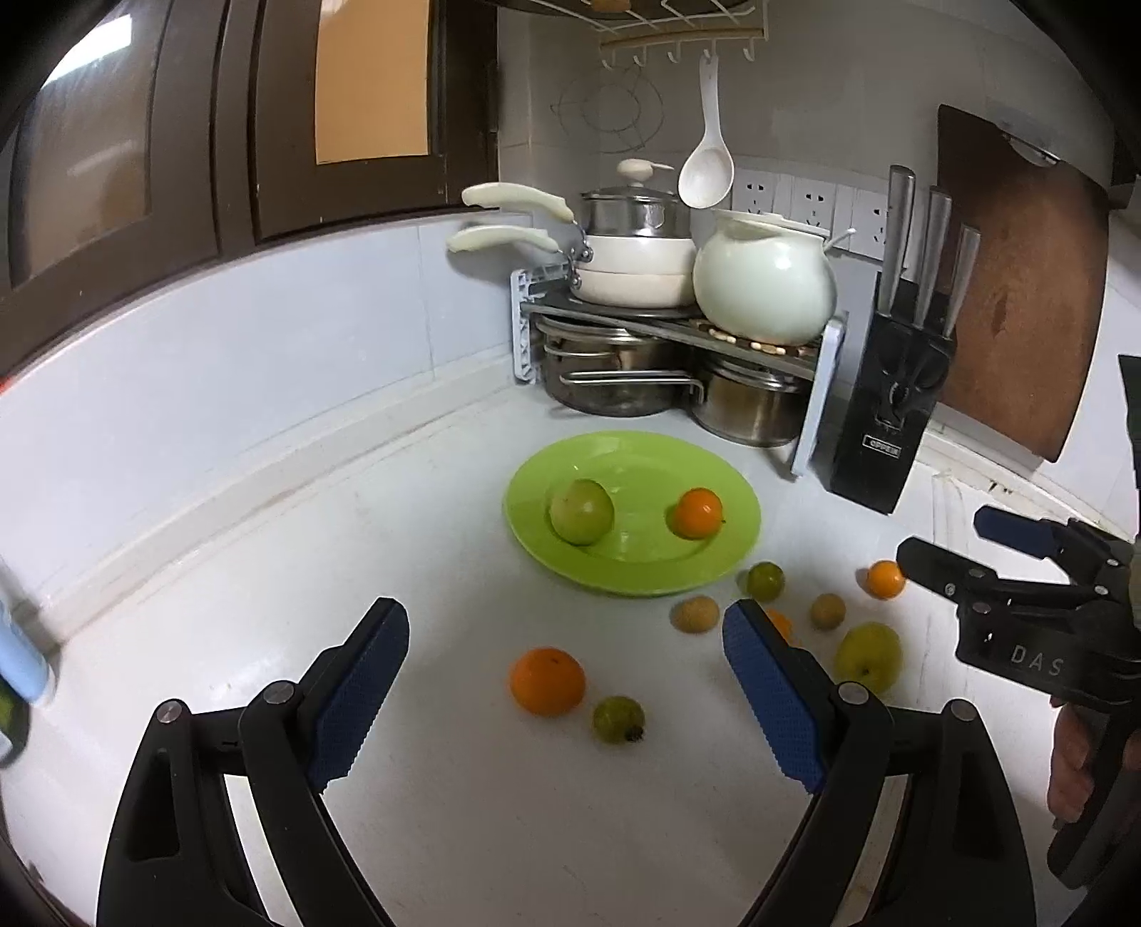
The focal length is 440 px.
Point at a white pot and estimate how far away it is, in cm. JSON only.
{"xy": [765, 282], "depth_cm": 34.3}
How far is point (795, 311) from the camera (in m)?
0.35
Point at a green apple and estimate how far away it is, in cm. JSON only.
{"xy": [581, 512], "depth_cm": 32.4}
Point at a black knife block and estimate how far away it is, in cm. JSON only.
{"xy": [888, 421], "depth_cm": 34.5}
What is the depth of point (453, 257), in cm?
47.4
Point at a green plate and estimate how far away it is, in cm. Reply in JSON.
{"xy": [642, 571], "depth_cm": 31.3}
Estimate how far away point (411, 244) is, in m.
0.42
